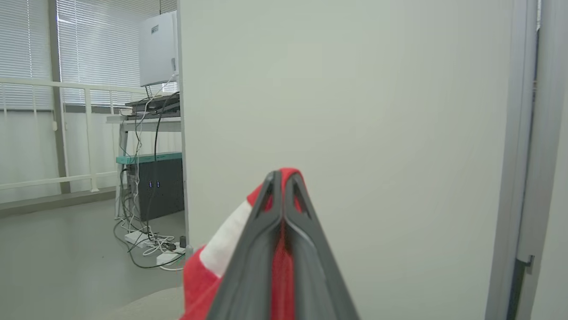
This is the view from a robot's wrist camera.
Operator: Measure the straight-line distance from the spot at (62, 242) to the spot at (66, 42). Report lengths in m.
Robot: They're about 1.6 m apart.
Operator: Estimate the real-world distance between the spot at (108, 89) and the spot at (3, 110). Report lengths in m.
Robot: Around 0.7 m, point to point.
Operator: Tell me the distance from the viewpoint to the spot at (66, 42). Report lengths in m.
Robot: 2.1 m, roughly.
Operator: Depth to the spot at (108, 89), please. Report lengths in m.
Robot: About 2.3 m.
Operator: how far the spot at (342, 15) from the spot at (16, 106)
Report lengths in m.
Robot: It's about 2.5 m.
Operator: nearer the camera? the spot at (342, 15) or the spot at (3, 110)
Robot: Pretty sure it's the spot at (342, 15).
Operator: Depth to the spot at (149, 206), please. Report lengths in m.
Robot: The depth is 1.7 m.
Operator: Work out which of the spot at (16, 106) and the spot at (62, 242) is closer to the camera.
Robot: The spot at (62, 242), I think.
